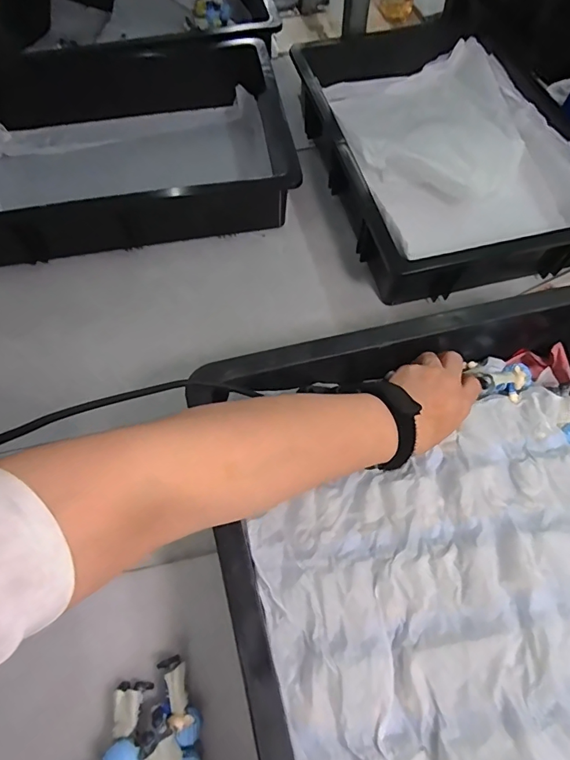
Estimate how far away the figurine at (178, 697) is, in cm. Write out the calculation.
Endpoints: (169, 657), (190, 750)
Physical size ≈ 7.9 cm
Apparent size = √((190 - 169)² + (750 - 657)²) = 95 px
Focal length ≈ 450 px
Distance = focal length × physical size / apparent size = 450 × 7.9 / 95 = 37.4 cm
